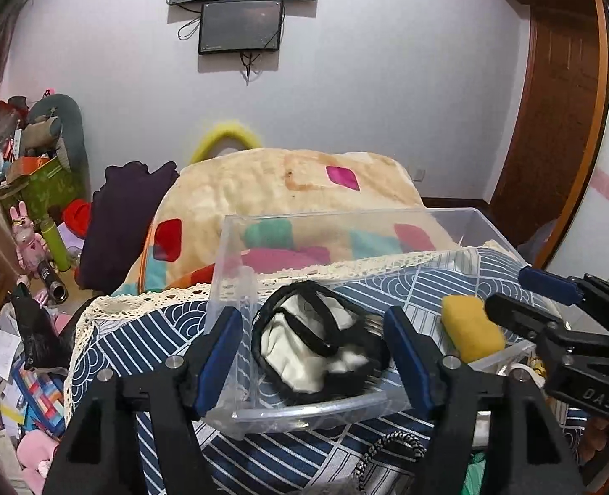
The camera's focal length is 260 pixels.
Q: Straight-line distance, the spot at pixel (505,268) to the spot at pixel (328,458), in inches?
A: 8.7 inches.
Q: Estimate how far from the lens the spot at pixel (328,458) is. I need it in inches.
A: 5.1 inches.
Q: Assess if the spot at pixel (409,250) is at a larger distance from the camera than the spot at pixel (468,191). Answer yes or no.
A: No.
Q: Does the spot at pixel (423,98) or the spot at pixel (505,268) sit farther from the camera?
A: The spot at pixel (423,98).
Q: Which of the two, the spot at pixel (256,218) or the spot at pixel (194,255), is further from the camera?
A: The spot at pixel (194,255).
